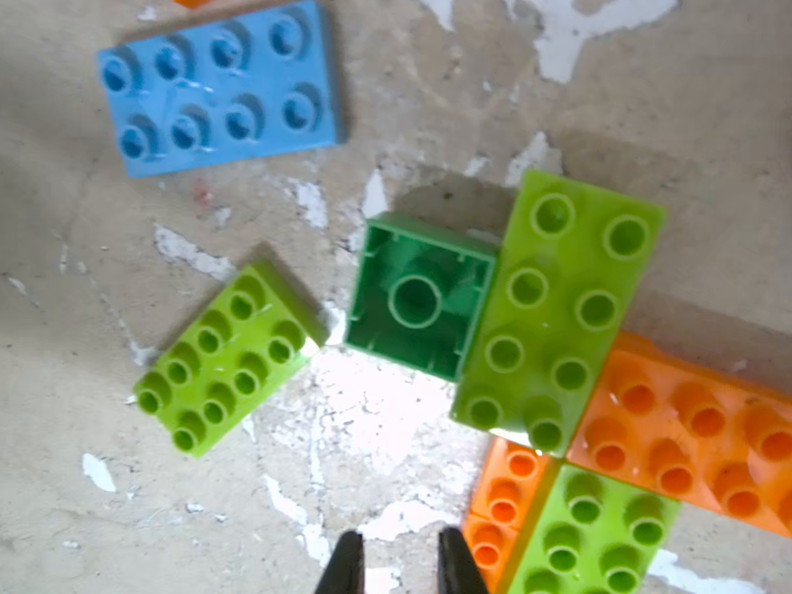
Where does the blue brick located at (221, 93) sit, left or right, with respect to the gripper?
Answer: Left, I think.
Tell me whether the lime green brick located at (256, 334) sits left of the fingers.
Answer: Yes.
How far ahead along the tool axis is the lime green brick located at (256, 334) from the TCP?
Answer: About 5.3cm.
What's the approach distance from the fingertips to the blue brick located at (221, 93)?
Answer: About 6.4cm along the axis.
